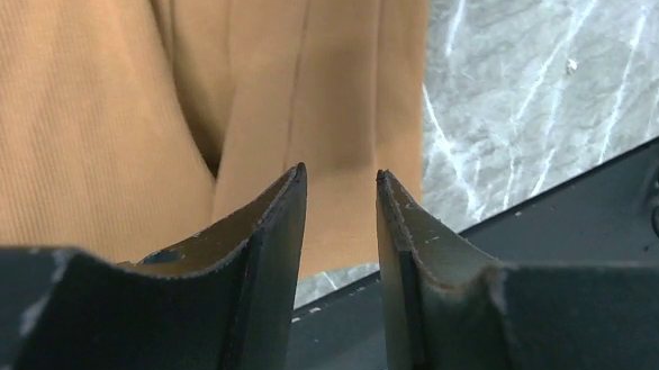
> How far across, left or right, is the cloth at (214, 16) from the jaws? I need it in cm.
It's 5.1cm left.
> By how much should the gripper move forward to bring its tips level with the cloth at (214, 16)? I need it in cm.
Approximately 6.1cm.
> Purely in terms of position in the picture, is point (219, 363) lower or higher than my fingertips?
Point (219, 363) is lower in the picture.
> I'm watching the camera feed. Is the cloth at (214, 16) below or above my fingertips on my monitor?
The cloth at (214, 16) appears above the fingertips in the picture.
